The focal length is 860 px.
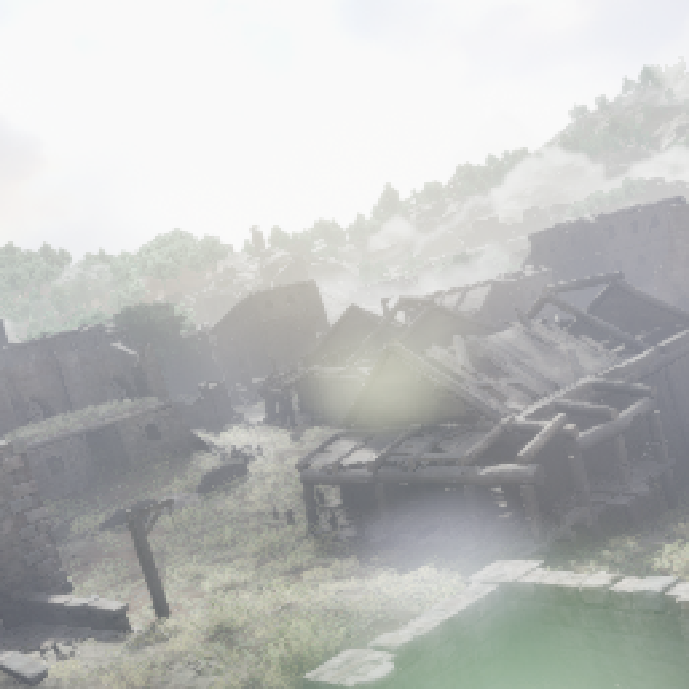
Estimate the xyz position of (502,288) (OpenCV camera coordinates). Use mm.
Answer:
(12251, -3956, 65879)

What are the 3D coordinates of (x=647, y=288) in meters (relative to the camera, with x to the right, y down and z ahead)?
(24.61, -4.25, 68.80)

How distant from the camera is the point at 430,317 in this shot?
1838 inches

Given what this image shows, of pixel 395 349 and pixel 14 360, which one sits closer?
pixel 395 349

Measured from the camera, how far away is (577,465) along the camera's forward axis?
25930mm

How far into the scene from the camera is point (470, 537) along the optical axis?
27029mm

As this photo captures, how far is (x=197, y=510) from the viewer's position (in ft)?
122

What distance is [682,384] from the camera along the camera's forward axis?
33.9m

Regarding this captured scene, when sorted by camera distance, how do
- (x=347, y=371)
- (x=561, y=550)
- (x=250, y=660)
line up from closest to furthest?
(x=250, y=660)
(x=561, y=550)
(x=347, y=371)

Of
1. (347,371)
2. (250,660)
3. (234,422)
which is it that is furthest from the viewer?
(234,422)

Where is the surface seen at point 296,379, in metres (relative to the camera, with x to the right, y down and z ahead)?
(-2.84, 2.46, 53.89)

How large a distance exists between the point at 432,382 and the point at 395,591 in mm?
9061

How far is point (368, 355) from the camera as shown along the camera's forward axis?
170ft

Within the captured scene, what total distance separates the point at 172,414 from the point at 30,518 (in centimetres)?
1946

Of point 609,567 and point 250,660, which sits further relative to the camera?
point 609,567

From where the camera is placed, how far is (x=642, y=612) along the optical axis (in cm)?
1522

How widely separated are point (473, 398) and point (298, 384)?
30934 mm

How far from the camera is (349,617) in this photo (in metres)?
21.0

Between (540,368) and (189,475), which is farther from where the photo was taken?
(189,475)

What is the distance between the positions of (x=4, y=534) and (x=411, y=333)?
25365 millimetres

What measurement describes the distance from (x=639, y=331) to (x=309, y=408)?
25018 millimetres

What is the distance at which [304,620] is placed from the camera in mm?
20007

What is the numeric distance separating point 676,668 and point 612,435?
41.9ft
